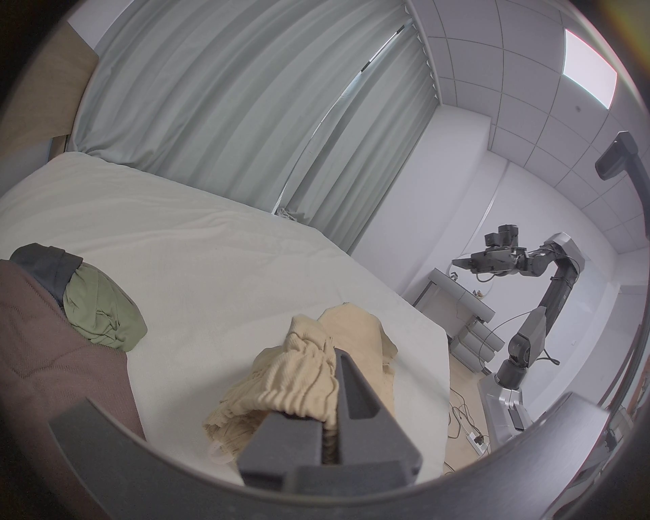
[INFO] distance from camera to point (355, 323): 14.2in.
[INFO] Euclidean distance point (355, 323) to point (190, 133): 46.2in.
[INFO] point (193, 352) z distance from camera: 7.6in.
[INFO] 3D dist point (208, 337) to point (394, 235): 88.0in.
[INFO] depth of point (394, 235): 84.2in.
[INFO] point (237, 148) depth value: 34.8in.
